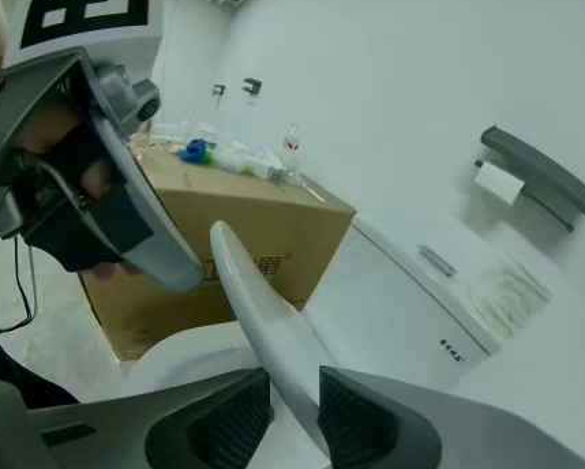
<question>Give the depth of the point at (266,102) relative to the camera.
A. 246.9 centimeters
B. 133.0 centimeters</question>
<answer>B. 133.0 centimeters</answer>
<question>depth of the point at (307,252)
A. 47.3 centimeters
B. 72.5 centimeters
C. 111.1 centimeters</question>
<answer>B. 72.5 centimeters</answer>
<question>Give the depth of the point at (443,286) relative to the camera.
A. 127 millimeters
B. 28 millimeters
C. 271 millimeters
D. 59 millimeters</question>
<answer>C. 271 millimeters</answer>
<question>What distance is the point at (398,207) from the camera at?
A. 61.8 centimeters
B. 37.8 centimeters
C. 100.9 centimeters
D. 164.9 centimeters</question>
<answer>A. 61.8 centimeters</answer>
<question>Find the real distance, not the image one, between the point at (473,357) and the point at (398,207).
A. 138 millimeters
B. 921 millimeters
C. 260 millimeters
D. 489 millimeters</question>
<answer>D. 489 millimeters</answer>
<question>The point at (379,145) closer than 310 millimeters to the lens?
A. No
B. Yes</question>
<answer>A. No</answer>
